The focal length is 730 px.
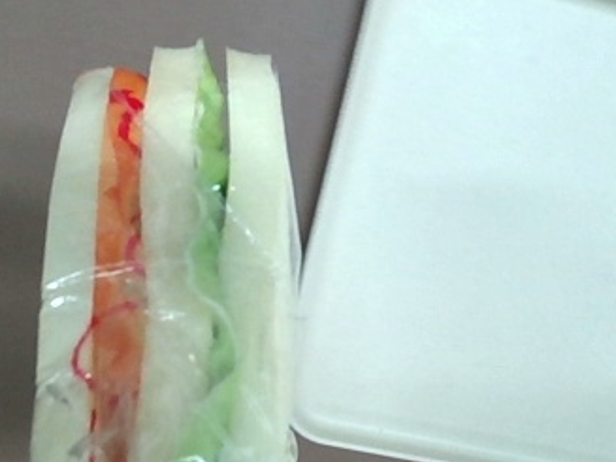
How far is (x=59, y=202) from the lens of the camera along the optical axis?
14.9 cm

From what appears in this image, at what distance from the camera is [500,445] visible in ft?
1.363

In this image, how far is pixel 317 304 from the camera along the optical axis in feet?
1.276

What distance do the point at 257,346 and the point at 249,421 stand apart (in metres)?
0.015

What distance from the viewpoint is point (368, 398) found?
402 mm

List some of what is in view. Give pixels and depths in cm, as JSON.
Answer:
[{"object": "tray", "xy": [599, 240], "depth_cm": 40.2}, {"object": "wrapped sandwich", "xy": [170, 363], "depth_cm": 12.7}]

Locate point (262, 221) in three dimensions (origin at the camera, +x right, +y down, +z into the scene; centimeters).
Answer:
(-0.9, -0.2, 15.0)

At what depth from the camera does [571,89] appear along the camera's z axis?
1.266ft

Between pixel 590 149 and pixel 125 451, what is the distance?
0.337 metres

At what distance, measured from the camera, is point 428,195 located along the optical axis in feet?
1.268

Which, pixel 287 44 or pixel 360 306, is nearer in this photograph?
pixel 287 44

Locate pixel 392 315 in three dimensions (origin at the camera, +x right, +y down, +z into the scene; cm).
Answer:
(4.5, 4.5, 39.5)

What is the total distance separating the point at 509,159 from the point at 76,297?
0.978 ft

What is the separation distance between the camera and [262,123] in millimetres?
164

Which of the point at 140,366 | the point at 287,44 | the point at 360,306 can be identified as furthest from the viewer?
the point at 360,306

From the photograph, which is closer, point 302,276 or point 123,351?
point 123,351

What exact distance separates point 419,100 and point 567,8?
0.090 meters

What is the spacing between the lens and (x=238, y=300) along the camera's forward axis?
0.138 metres
